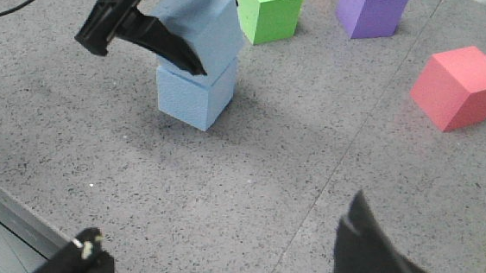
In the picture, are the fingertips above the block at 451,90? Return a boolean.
False.

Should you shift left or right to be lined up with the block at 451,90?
Measured against the claw, the block at 451,90 lies right.

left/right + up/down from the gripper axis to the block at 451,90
It's 24.2 centimeters right and 3.8 centimeters down in the gripper's frame.

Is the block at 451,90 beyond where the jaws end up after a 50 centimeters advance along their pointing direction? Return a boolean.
False

